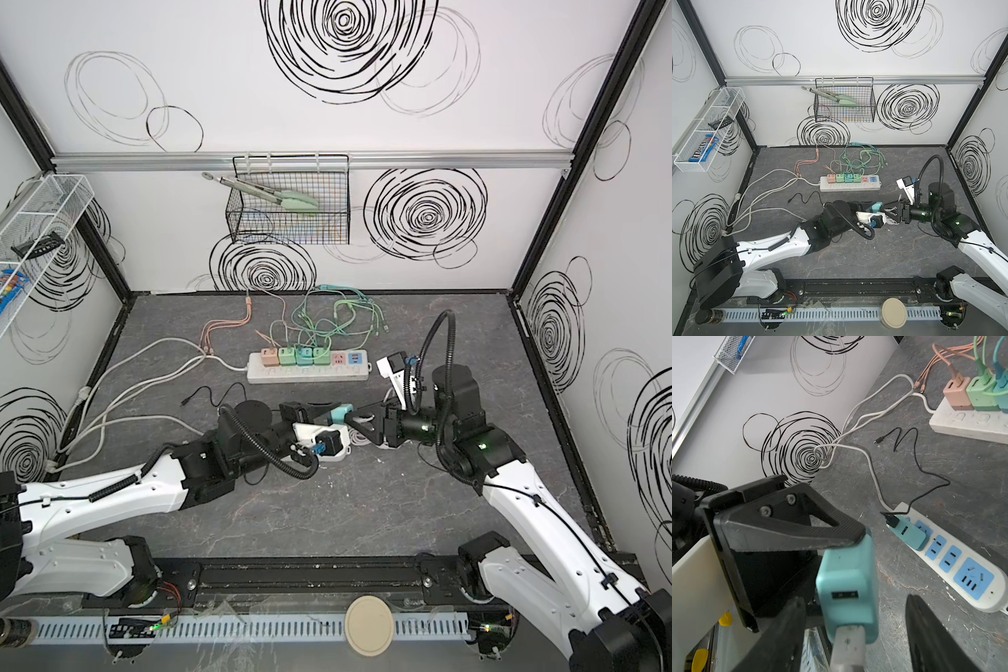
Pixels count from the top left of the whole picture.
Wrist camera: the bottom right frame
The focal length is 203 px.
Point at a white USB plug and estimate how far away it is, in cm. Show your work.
Position in the image: (848, 648)
Edges: (832, 648), (865, 648)
Span in the image = 865 − 832 = 33 px
Physical span ≈ 1.4 cm
Depth = focal length × physical span / span in the image = 203 × 1.4 / 33 = 8.6 cm
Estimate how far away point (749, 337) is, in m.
0.514
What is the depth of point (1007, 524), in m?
0.264
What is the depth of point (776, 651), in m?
0.063
